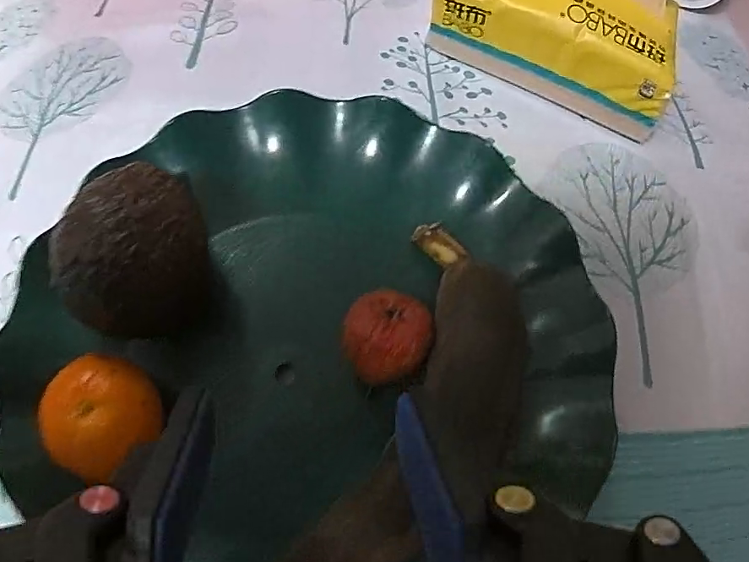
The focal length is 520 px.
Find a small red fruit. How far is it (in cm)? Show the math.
Location: (388, 337)
Opposite edges: (388, 290), (388, 384)
Size in the image = 384 - 290 = 94 px
Real size ≈ 3.1 cm
Depth = focal length · real size / size in the image = 520 · 3.1 / 94 = 17.1 cm
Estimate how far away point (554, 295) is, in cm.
17.6
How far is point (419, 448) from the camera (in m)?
0.101
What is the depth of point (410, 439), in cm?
10.8
